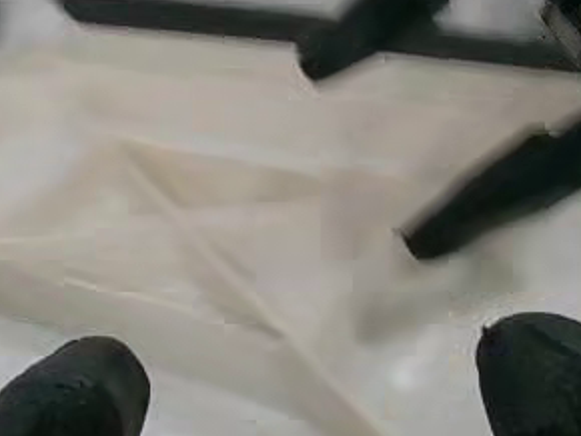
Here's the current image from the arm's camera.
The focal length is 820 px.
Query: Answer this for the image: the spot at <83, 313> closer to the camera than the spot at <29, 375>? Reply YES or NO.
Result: NO
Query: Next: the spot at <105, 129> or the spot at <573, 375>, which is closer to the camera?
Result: the spot at <573, 375>
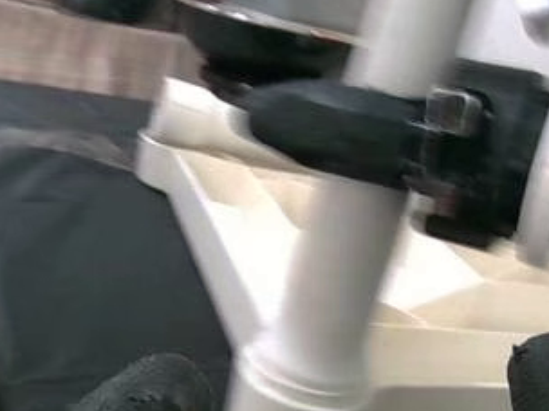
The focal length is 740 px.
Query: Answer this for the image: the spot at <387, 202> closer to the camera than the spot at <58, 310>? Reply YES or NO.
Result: YES
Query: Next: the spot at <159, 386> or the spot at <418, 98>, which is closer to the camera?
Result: the spot at <159, 386>
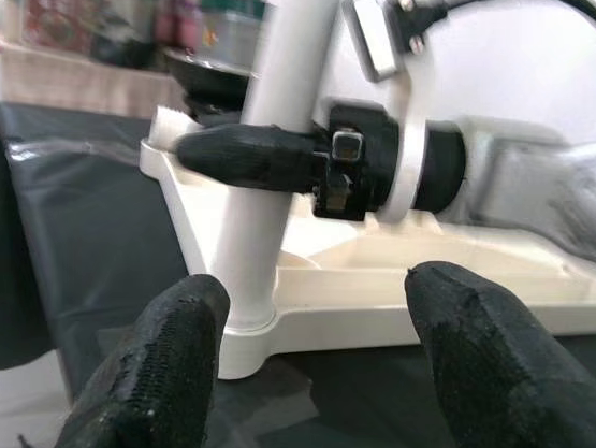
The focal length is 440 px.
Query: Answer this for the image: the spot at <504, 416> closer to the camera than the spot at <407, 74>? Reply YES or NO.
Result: YES
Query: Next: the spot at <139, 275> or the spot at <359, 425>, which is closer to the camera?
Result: the spot at <359, 425>
